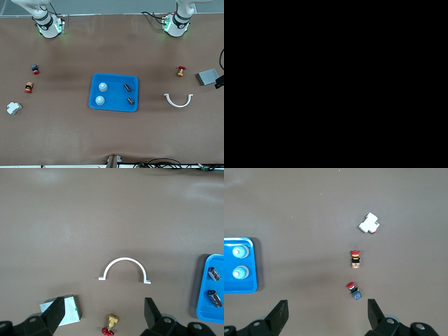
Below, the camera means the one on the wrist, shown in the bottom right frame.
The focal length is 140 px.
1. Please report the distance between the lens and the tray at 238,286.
66.3cm
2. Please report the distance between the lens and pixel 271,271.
65.1cm
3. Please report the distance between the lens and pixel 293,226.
62.2cm
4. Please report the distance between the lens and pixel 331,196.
60.0cm
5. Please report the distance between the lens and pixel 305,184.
59.7cm
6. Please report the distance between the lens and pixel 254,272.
61.9cm
